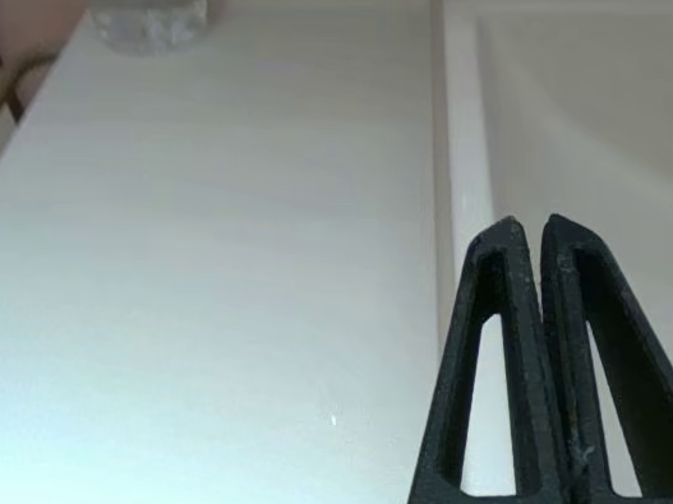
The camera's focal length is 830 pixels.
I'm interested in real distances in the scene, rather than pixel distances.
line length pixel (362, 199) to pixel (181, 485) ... 17 cm
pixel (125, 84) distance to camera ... 52 cm
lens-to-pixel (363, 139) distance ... 46 cm
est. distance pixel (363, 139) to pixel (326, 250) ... 9 cm
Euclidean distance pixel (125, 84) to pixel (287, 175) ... 14 cm
